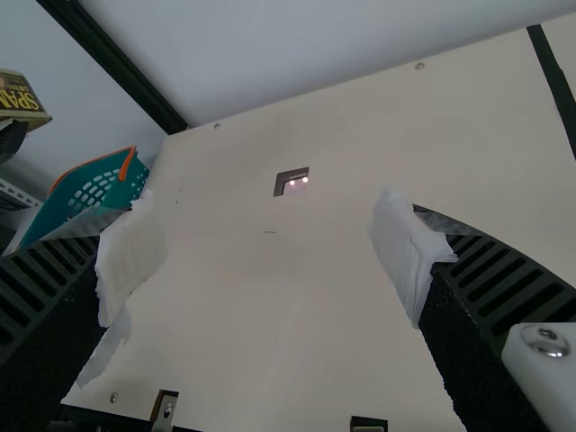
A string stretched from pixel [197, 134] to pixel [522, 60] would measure 62.3 cm.
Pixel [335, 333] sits 43.3 cm from the camera.
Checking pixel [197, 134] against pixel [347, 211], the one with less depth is pixel [347, 211].
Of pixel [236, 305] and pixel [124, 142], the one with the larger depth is pixel [124, 142].
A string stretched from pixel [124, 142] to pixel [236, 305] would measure 68.8 cm.
